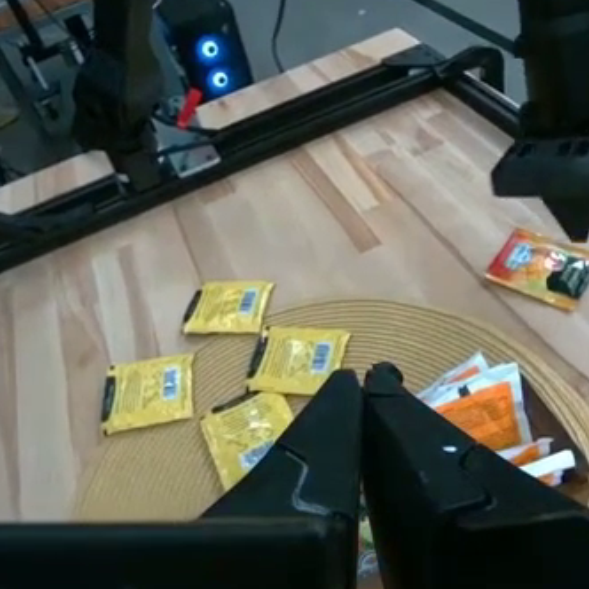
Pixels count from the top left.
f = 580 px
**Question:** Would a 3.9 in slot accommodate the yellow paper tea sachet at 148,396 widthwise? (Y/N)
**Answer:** Y.

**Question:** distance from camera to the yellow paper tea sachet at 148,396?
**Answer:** Approx. 18 in.

